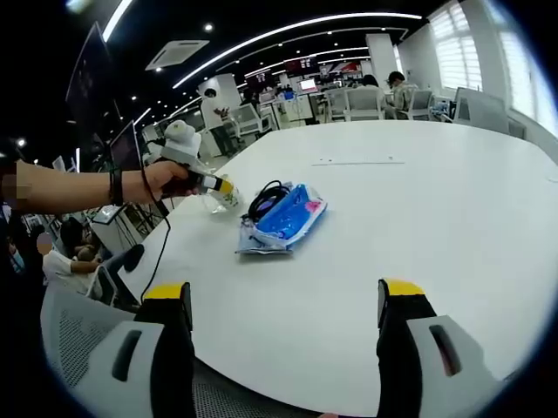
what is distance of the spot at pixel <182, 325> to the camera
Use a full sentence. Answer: The spot at pixel <182, 325> appears at a camera distance of 6.5 centimetres.
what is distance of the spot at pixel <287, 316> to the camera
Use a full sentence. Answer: The spot at pixel <287, 316> appears at a camera distance of 21.1 centimetres.
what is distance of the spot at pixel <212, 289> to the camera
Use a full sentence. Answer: The spot at pixel <212, 289> appears at a camera distance of 27.6 centimetres.
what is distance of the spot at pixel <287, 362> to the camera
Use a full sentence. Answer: The spot at pixel <287, 362> appears at a camera distance of 15.6 centimetres.
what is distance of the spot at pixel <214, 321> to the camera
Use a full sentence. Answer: The spot at pixel <214, 321> appears at a camera distance of 22.2 centimetres.
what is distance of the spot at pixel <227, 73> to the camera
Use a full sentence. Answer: The spot at pixel <227, 73> appears at a camera distance of 472.5 centimetres.
